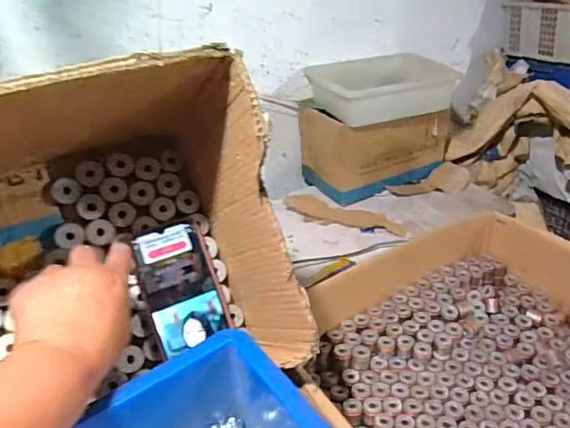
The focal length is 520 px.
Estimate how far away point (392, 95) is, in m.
1.275
